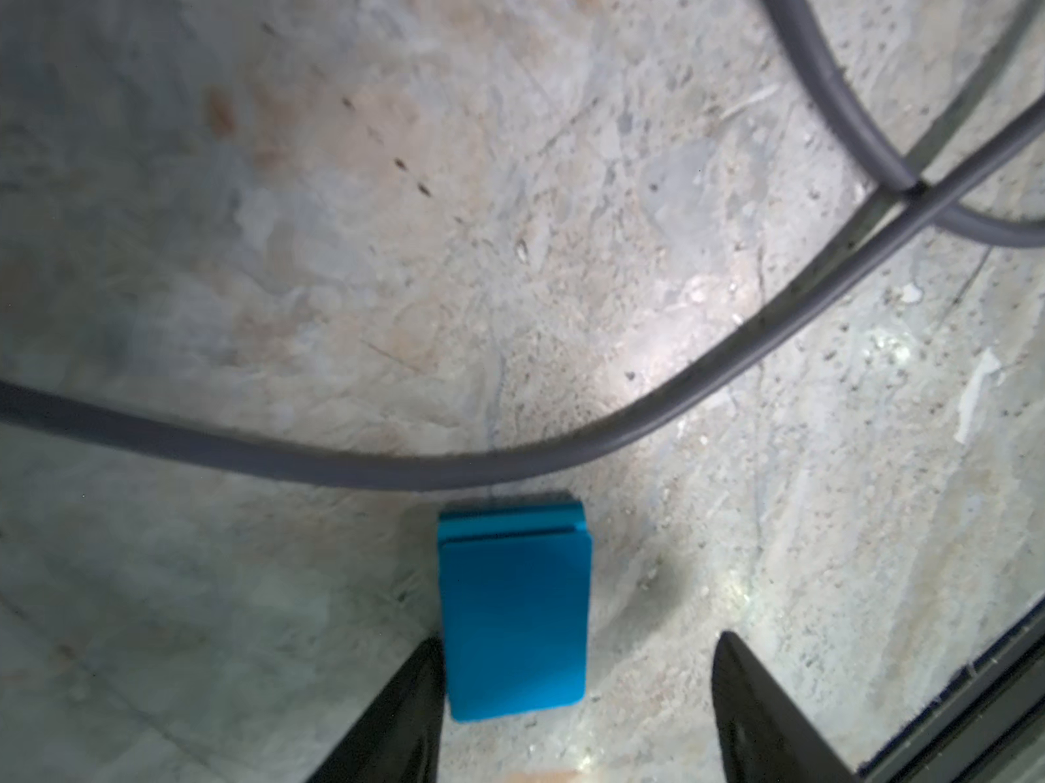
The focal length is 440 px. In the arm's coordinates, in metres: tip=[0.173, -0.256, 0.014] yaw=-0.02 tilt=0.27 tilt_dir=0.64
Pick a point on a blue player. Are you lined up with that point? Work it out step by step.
Blue player: at (513, 609)
Where the gripper would land: (579, 648)
Gap right in the picture ~ -0.013 m
Gap up in the picture ~ 0.015 m
Picture right, in the arm's axes = (cos(yaw), sin(yaw)) = (cos(-0.02), sin(-0.02)) = (1.000, -0.020)
Picture up, in the arm's axes = (-sin(yaw), cos(yaw)) = (0.020, 1.000)
Move = gap right * picture right + gap up * picture up = -0.013 * (1.000, -0.020) + 0.015 * (0.020, 1.000) = (-0.013, 0.015) m
Goal = tip + move = (0.173, -0.256) + (-0.013, 0.015) = (0.160, -0.241) m
Length of the move = sqrt((-0.013)**2 + 0.015**2) = 0.01985 m
Lined up (within 0.02 m)? 0.01985 < 0.02, so yes
